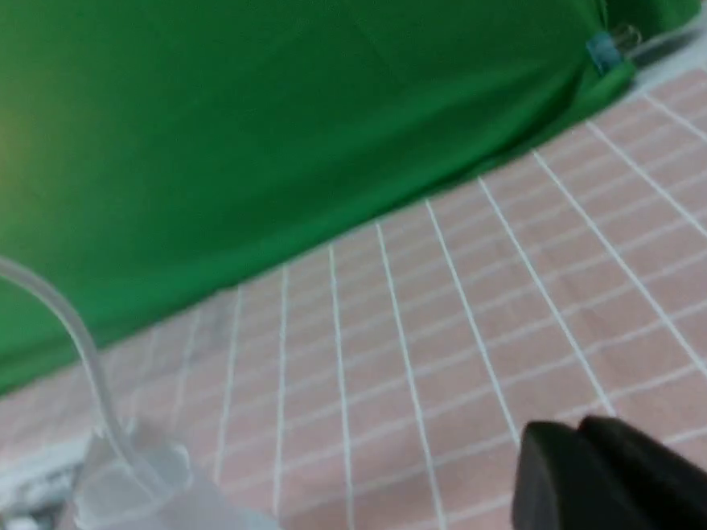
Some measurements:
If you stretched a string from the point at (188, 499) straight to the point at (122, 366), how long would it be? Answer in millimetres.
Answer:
364 millimeters
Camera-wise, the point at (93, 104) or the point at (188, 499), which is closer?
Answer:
the point at (188, 499)
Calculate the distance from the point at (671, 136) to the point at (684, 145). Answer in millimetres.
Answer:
20 millimeters
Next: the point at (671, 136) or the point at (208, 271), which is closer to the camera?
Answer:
the point at (671, 136)
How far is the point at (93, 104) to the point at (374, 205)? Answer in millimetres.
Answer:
264 millimeters
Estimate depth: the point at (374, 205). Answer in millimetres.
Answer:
683 millimeters
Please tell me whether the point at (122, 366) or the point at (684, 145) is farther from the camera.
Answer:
the point at (122, 366)
